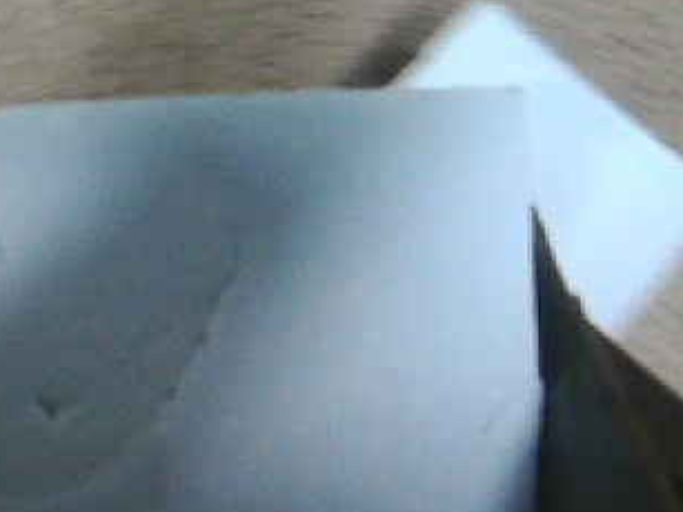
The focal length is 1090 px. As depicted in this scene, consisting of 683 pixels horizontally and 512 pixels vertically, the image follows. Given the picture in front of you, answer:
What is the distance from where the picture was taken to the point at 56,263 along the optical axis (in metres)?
0.095

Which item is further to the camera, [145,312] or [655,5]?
[655,5]

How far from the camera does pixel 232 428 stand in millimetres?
97

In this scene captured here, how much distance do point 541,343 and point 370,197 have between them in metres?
0.022

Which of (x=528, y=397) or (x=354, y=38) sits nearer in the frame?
(x=528, y=397)

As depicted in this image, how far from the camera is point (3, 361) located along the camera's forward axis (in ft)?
0.317

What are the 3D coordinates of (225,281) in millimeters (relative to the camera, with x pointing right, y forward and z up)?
(-10, 96, -2)

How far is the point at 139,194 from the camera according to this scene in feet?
0.312

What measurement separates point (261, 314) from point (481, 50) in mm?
117

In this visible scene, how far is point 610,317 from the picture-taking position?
0.198 metres

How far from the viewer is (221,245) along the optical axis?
9.6 cm

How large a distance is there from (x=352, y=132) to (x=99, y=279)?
0.026 m

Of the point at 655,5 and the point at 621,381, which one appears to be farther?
the point at 655,5

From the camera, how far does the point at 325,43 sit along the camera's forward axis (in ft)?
0.847

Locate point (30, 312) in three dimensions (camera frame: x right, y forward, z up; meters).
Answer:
(-0.027, 0.096, -0.005)

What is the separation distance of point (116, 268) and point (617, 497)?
0.147 ft

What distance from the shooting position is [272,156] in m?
0.096

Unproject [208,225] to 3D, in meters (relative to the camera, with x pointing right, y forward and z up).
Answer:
(-0.012, 0.095, 0.003)

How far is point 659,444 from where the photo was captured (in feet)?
0.288
